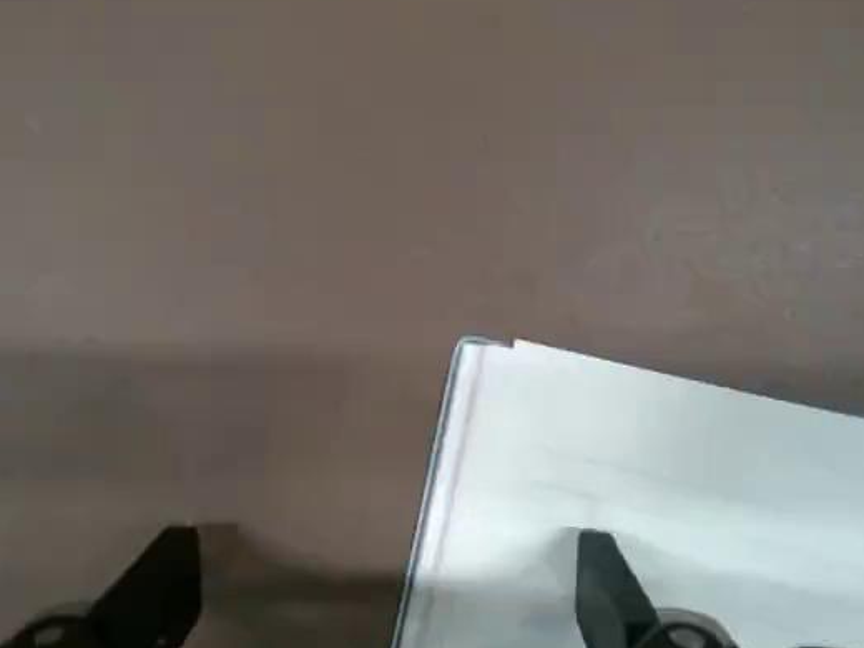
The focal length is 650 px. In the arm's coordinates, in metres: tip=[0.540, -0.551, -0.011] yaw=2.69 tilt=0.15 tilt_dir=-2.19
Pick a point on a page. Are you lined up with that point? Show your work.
Page: at (690, 469)
Going straight down, the gripper lands at: (392, 538)
Error right in the picture ≈ 0.066 m
Error up in the picture ≈ 0.019 m
Picture right, in the arm's axes = (cos(yaw), sin(yaw)) = (cos(2.69), sin(2.69)) = (-0.900, 0.436)
Picture up, in the arm's axes = (-sin(yaw), cos(yaw)) = (-0.436, -0.900)
Move = error right × picture right + error up × picture up = 0.066 × (-0.900, 0.436) + 0.019 × (-0.436, -0.900) = (-0.068, 0.012) m
Target = tip + move = (0.540, -0.551) + (-0.068, 0.012) = (0.472, -0.539) m
Distance to move = √((-0.068)² + 0.012²) = 0.069 m
Lined up (within 0.02 m)? 0.069 ≥ 0.02, so no
